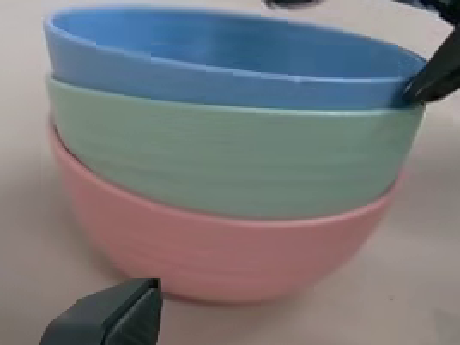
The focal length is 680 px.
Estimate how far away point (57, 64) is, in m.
0.220
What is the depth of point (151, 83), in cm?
19.5
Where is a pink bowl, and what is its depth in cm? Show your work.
Position in the image: (213, 258)
Edge pixels: (73, 204), (353, 254)
Size in pixels = √((353 - 73)² + (254 - 204)²) = 284 px
Physical size ≈ 9.9 cm
Distance from the camera = focal length × physical size / size in pixels = 680 × 9.9 / 284 = 23.7 cm
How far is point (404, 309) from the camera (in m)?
0.276
